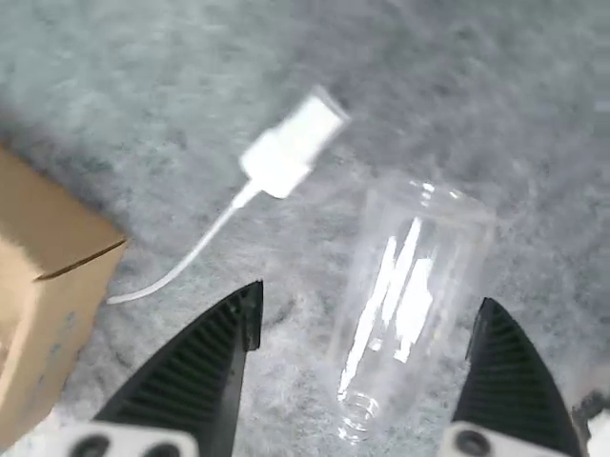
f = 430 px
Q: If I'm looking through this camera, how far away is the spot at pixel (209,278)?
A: 8.5 inches
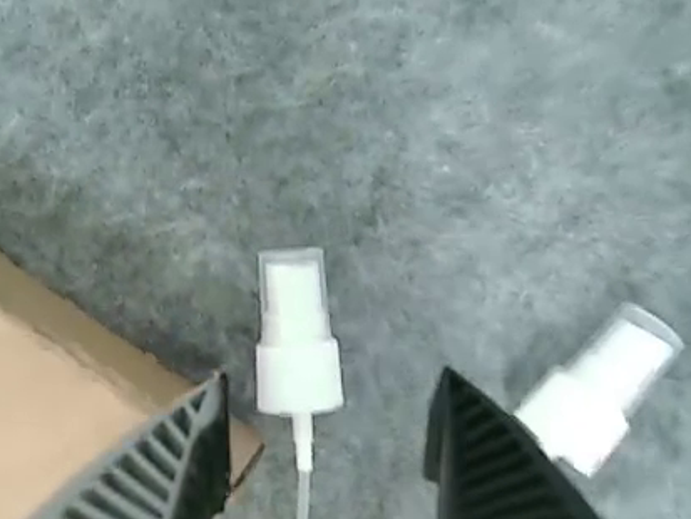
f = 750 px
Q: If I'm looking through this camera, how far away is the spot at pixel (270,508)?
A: 8.3 inches
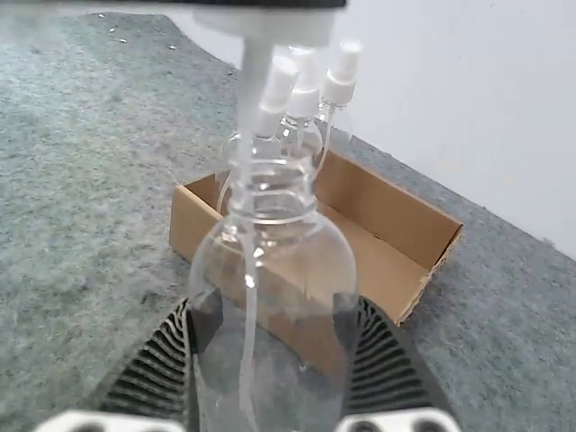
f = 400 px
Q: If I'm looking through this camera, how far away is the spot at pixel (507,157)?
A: 18.5 inches
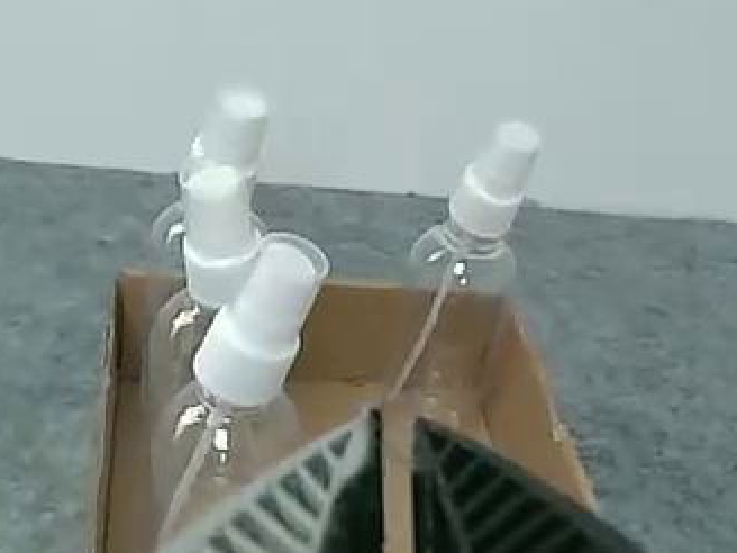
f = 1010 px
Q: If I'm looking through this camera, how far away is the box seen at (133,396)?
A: 17.4 inches
